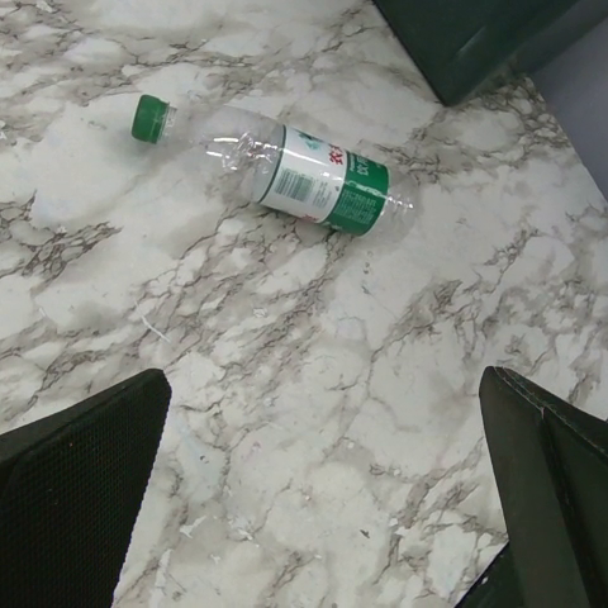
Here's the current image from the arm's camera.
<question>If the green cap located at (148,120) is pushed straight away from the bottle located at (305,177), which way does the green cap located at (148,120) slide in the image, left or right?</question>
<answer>left</answer>
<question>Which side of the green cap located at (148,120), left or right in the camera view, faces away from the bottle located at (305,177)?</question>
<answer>left</answer>
